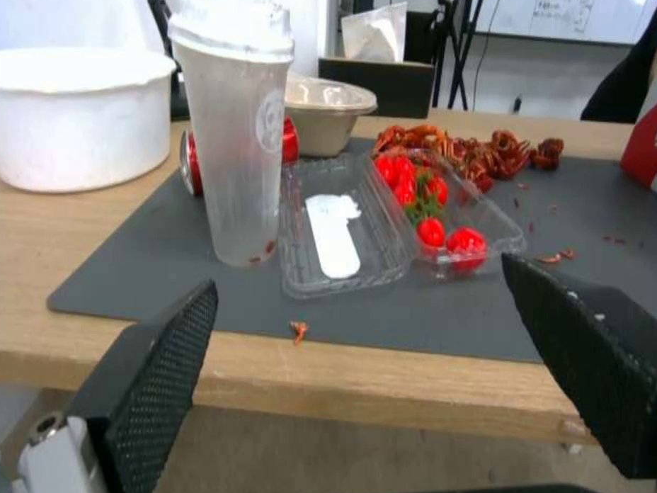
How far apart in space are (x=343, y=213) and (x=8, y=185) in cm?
37.6

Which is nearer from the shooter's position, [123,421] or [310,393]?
[123,421]

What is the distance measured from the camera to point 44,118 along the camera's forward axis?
13.06 inches

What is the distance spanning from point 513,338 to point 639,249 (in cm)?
22.3

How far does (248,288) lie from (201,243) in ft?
0.24

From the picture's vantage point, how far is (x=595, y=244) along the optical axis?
1.176 feet

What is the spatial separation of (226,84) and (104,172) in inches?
9.16

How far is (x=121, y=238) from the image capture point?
317 millimetres

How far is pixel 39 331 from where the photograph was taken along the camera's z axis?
0.23 metres

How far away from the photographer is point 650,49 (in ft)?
5.06

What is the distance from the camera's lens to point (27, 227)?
325 mm

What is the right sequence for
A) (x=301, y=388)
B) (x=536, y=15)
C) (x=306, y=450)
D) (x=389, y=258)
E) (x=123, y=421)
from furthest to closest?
(x=536, y=15)
(x=306, y=450)
(x=389, y=258)
(x=301, y=388)
(x=123, y=421)

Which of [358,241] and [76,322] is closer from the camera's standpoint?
[76,322]

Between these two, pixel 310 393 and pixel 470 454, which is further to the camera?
pixel 470 454

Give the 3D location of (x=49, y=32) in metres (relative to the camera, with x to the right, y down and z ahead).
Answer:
(-0.606, -0.348, 0.745)

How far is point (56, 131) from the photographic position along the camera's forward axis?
340mm

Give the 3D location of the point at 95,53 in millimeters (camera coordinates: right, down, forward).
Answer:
(-331, -206, 487)

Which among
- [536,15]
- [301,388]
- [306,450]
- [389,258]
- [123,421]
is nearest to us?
[123,421]

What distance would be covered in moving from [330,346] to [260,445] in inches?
36.58

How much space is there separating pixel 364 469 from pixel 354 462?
0.115ft

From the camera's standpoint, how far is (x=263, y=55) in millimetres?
227

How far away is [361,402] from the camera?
214mm

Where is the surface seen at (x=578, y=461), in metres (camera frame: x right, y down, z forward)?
(0.778, 0.503, 1.065)
